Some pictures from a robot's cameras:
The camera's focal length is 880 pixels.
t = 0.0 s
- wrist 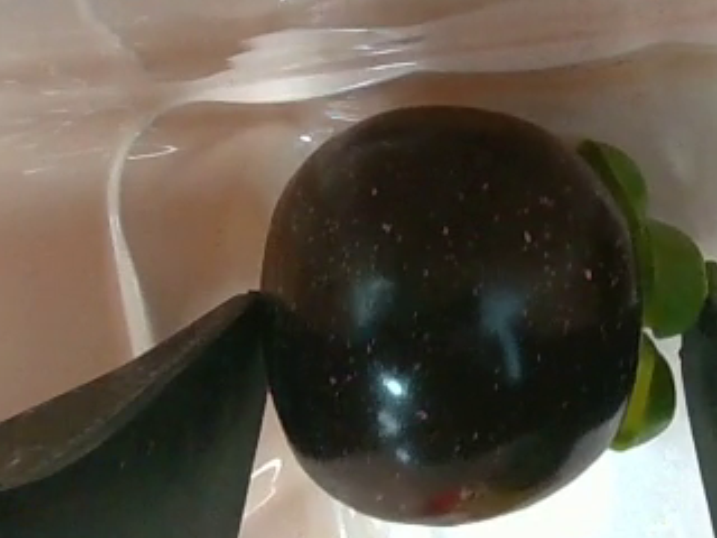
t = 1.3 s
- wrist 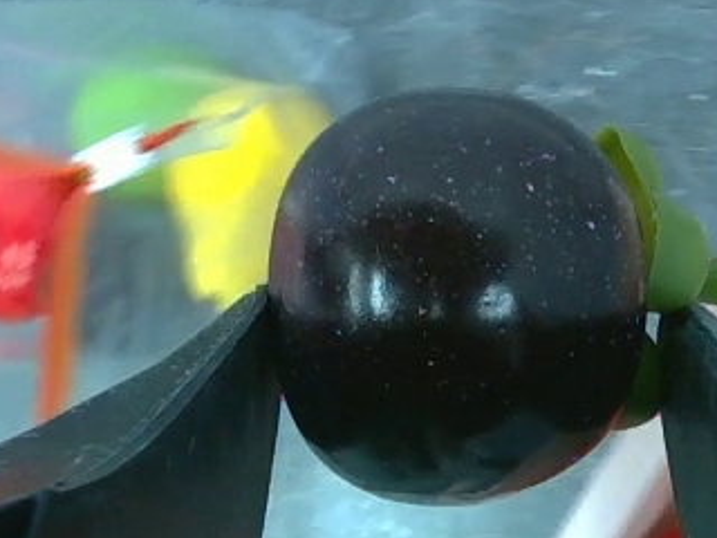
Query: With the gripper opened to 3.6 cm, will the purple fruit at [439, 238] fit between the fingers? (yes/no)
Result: no
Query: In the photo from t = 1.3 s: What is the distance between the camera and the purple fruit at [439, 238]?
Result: about 12.1 cm
